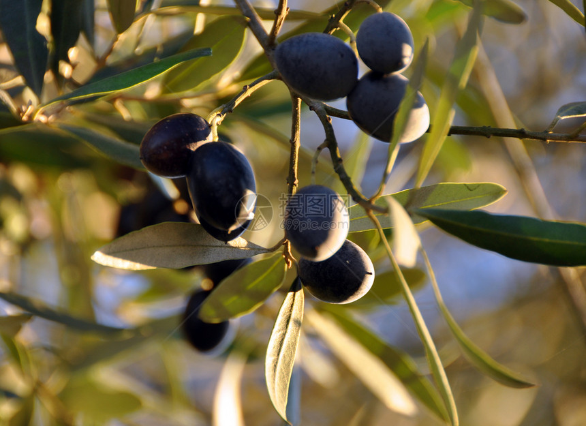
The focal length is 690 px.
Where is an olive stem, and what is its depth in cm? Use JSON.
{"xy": [295, 142], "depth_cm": 16.1}
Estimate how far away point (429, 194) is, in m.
0.17
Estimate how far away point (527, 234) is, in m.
0.15
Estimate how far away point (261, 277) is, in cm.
19.5
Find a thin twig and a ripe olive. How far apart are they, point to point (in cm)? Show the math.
Thin twig: pixel (236, 101), depth ≈ 16.5 cm
Ripe olive: pixel (221, 186), depth ≈ 15.4 cm
Offset across the image ≈ 2.1 cm
Depth offset = 16.5 − 15.4 = 1.1 cm
Distance = √(offset across the image² + depth offset²) = √(2.1² + 1.1²) = 2.4 cm
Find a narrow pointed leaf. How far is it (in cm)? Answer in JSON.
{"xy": [172, 248], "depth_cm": 17.2}
